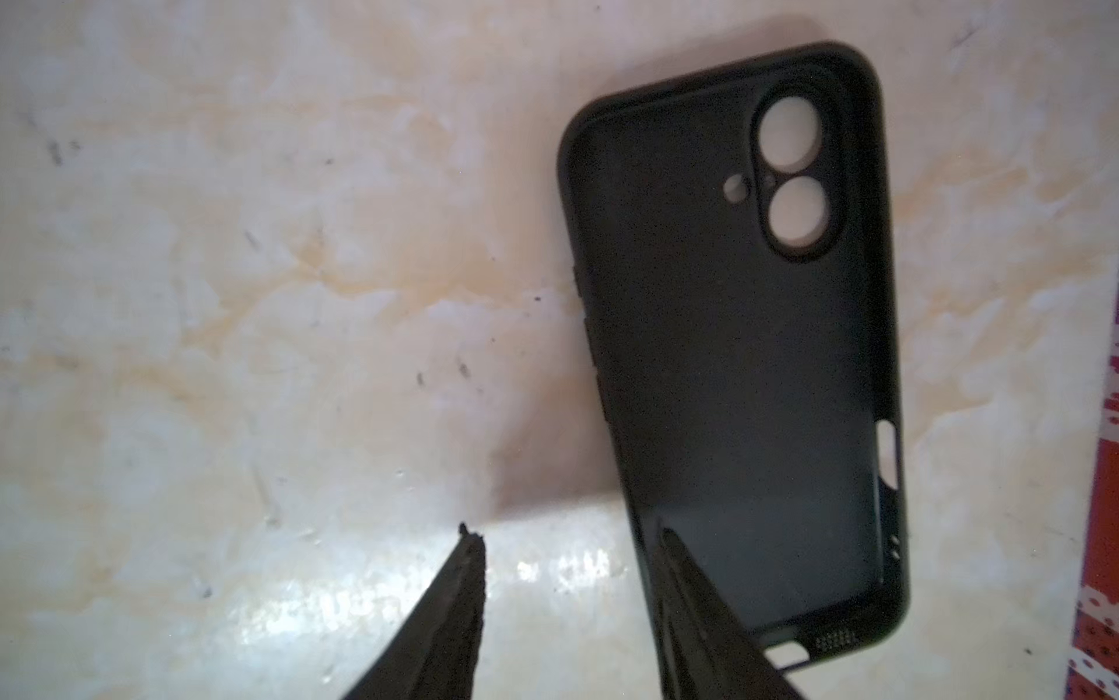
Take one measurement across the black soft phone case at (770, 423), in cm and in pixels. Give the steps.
True size ≈ 15.8 cm
Edge pixels: (707, 70), (814, 664)
Size in pixels = √((814 − 707)² + (664 − 70)²) = 604 px
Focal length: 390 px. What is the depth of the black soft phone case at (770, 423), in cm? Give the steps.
Distance from the camera = focal length × true size ÷ size in pixels = 390 × 15.8 ÷ 604 = 10.2 cm
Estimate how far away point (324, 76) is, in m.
0.088
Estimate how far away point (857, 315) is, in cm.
10.3
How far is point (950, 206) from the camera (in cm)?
10.5
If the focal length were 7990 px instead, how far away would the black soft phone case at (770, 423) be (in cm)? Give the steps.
Distance from the camera = focal length × true size ÷ size in pixels = 7990 × 15.8 ÷ 604 = 209.0 cm
